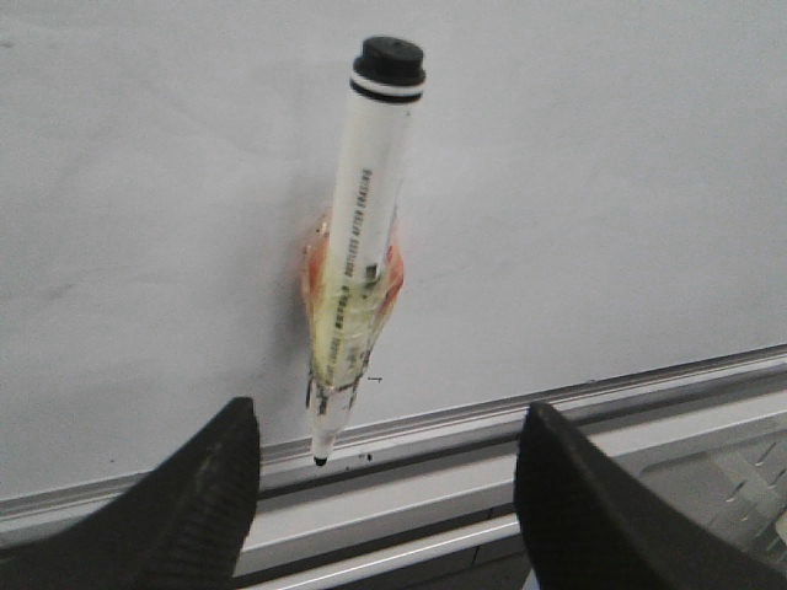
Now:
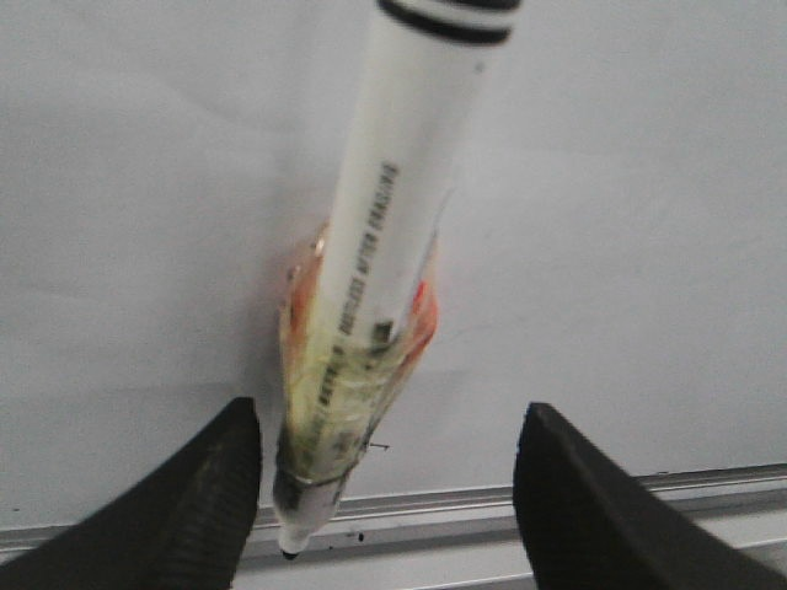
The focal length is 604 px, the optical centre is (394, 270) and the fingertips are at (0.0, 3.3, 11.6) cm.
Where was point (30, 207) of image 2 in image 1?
[135, 226]
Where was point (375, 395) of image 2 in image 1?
[371, 318]
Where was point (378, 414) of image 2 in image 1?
[373, 338]
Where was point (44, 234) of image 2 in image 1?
[143, 243]
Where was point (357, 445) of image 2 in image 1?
[361, 358]
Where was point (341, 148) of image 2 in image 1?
[333, 164]
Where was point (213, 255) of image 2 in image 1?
[252, 244]
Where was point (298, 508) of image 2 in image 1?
[326, 413]
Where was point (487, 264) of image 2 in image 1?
[433, 229]
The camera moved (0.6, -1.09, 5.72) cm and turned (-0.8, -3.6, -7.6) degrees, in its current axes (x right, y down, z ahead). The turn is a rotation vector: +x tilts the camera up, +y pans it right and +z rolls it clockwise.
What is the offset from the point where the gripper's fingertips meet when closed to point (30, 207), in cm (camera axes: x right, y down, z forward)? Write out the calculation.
Match in image 1: (135, 226)
Lens distortion: small
Without the rotation = (135, 226) rotated by (0.8, 3.6, 7.6) degrees = (187, 188)
Disparity in x = 187 − 30 = 157 px
Pixels from centre = 187 − 394 = -207 px
Depth = (focal length × move right − pixels from centre × move ahead) ÷ disparity = (604 × 0.6 − (-207) × 5.72) ÷ 157 = (362.4 − (-1184.04)) ÷ 157 = 1546.44 ÷ 157 = 9.8 cm
Right of the camera = (x − centre x) × depth ÷ focal length = (30 − 394) × 9.8 ÷ 604 = -5.9 cm
Down from the camera = (y − centre y) × depth ÷ focal length = (207 − 270) × 9.8 ÷ 604 = -1.0 cm
Offset = (right, down, depth) − fingertips = (-5.9, -1.0, 9.8) − (0.0, 3.3, 11.6) = (-5.9, -4.3, -1.8) cm
Between the fingers? no
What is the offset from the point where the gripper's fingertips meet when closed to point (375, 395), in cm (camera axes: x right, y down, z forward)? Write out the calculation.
Match in image 1: (371, 318)
Lens distortion: small
Without the rotation = (371, 318) rotated by (0.8, 3.6, 7.6) degrees = (403, 309)
Disparity in y = 309 − 395 = -86 px
Pixels from centre = 309 − 270 = 39 px
Depth = (focal length × move down − pixels from centre × move ahead) ÷ disparity = (604 × (-1.09) − 39 × 5.72) ÷ (-86) = (-658.36 − 223.08) ÷ (-86) = -881.44 ÷ (-86) = 10.2 cm
Right of the camera = (x − centre x) × depth ÷ focal length = (375 − 394) × 10.2 ÷ 604 = -0.3 cm
Down from the camera = (y − centre y) × depth ÷ focal length = (395 − 270) × 10.2 ÷ 604 = 2.1 cm
Offset = (right, down, depth) − fingertips = (-0.3, 2.1, 10.2) − (0.0, 3.3, 11.6) = (-0.3, -1.2, -1.4) cm
Between the fingers? maybe
